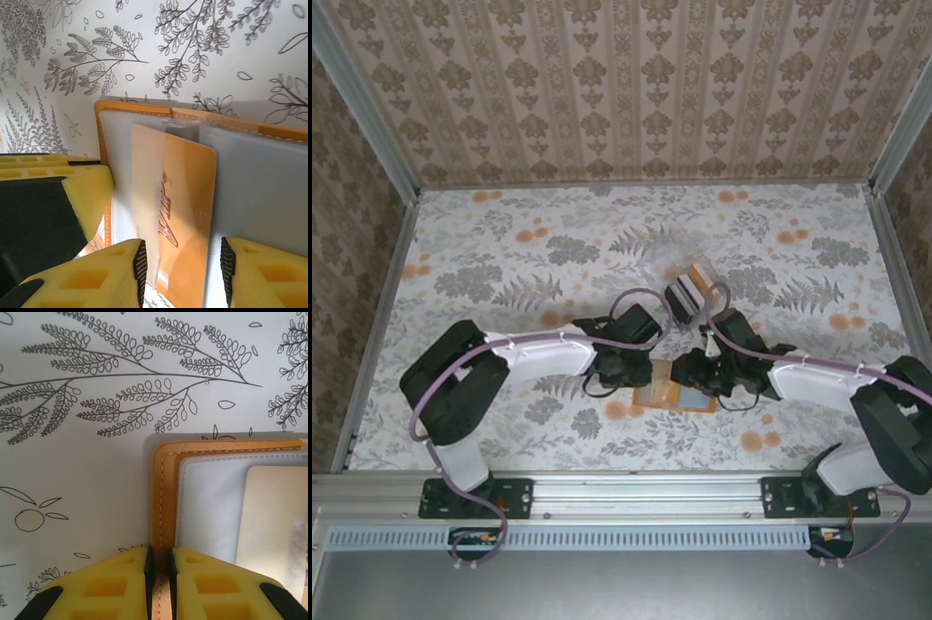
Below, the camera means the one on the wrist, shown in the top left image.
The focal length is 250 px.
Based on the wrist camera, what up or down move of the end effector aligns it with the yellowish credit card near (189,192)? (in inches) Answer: 0.7 inches up
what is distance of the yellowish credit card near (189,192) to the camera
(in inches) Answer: roughly 3.7 inches
